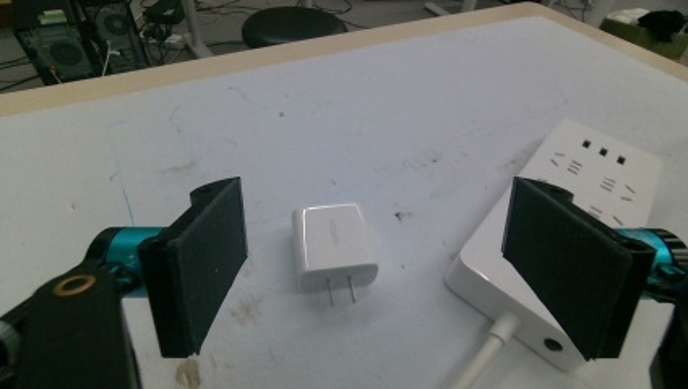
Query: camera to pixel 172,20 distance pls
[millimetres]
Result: ~1816 mm.
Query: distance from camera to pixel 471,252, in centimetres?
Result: ~21.2 cm.
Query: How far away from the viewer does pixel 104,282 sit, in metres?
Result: ~0.063 m.
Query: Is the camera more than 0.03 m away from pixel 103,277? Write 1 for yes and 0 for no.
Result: 1
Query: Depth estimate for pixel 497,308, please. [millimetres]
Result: ~206 mm.
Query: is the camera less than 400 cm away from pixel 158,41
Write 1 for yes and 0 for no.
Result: 1
